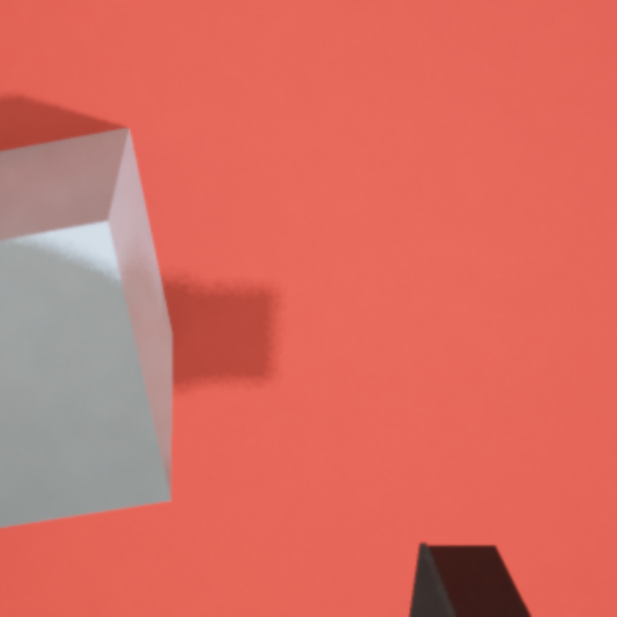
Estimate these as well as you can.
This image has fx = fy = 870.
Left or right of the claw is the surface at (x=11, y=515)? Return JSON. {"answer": "left"}
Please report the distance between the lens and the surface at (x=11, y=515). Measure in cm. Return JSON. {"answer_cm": 13}
